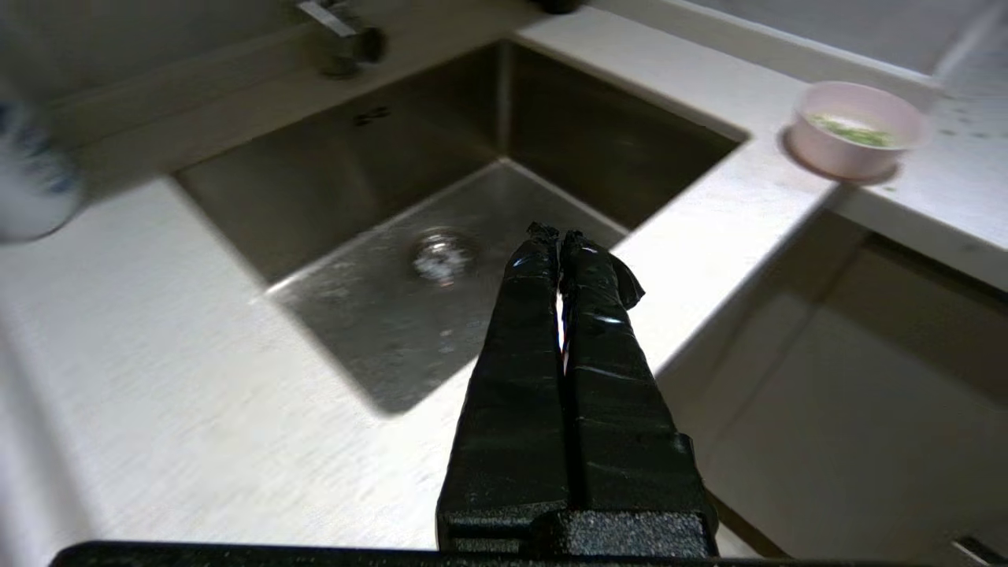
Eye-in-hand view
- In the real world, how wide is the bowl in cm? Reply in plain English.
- The physical width of the bowl comes out to 11.3 cm.
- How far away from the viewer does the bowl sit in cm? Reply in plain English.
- In camera coordinates, the bowl has a depth of 53.6 cm.
